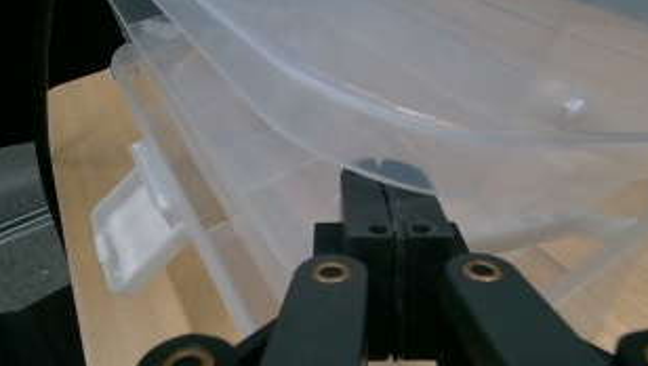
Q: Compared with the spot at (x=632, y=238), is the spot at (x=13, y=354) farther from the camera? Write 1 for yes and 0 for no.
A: 1
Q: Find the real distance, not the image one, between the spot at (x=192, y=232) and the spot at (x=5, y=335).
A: ~23.2 cm
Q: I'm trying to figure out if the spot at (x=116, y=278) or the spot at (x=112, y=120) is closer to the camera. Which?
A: The spot at (x=116, y=278)
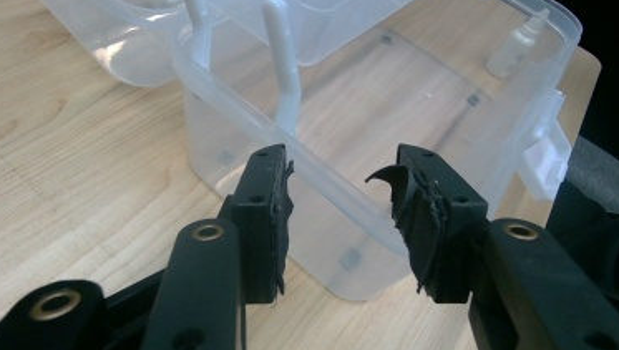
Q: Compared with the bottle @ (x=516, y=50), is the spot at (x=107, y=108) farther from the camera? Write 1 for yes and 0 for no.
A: 0
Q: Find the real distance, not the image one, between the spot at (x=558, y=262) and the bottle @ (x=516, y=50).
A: ~37.0 cm
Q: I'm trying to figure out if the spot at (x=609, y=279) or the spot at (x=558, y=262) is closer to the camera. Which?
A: The spot at (x=558, y=262)
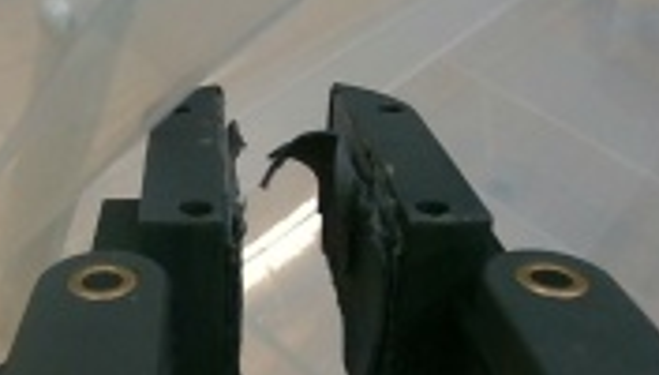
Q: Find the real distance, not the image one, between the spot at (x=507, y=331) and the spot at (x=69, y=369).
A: ~3.8 cm
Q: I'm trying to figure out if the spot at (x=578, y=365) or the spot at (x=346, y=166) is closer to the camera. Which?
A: The spot at (x=578, y=365)
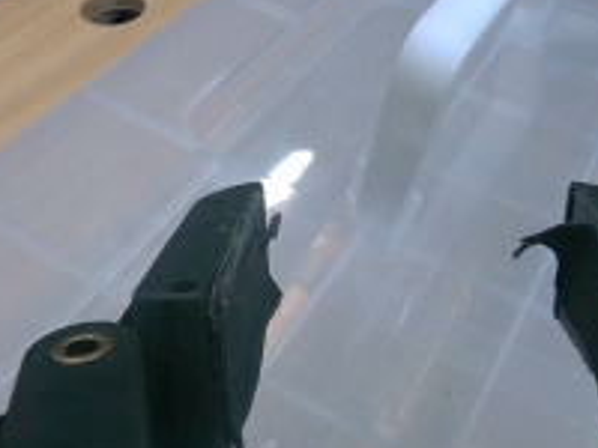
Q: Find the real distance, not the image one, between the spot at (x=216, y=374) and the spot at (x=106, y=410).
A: ~1.8 cm
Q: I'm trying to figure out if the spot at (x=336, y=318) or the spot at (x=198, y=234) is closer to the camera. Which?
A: The spot at (x=198, y=234)
